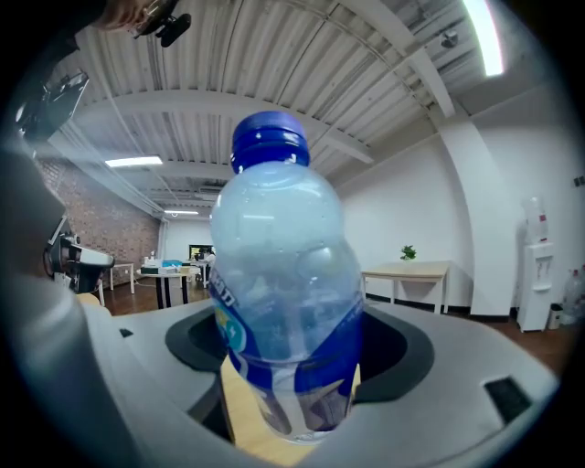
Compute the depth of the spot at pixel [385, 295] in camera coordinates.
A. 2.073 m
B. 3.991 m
A
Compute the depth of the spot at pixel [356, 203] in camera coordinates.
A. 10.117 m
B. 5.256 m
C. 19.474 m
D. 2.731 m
D
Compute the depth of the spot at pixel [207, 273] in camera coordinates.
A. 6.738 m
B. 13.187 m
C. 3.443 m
C
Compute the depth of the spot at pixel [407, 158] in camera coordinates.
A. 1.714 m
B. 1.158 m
A
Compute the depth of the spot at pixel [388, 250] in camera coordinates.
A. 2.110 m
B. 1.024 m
A
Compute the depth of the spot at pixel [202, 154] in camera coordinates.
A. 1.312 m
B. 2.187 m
B
